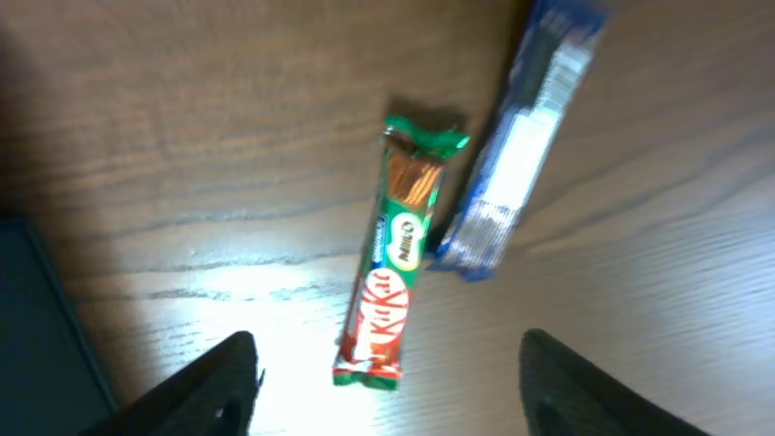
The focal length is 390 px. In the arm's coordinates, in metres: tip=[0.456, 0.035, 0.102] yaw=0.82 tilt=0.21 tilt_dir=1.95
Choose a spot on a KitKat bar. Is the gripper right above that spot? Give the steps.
KitKat bar: pixel (394, 273)
Where the gripper would land: (365, 233)
Offset right in the picture ≈ 0.014 m
Offset up in the picture ≈ -0.015 m
Picture right, in the arm's axes = (cos(yaw), sin(yaw)) = (cos(0.82), sin(0.82)) = (0.682, 0.731)
Picture up, in the arm's axes = (-sin(yaw), cos(yaw)) = (-0.731, 0.682)
Move = offset right * picture right + offset up * picture up = 0.014 * (0.682, 0.731) + (-0.015) * (-0.731, 0.682) = (0.021, 0.000) m
New position = tip + move = (0.456, 0.035) + (0.021, 0.000) = (0.477, 0.035) m
Length of the move = sqrt(0.021^2 + 0.000^2) = 0.021 m
Lined up (within 0.02 m)? 0.021 >= 0.02, so no
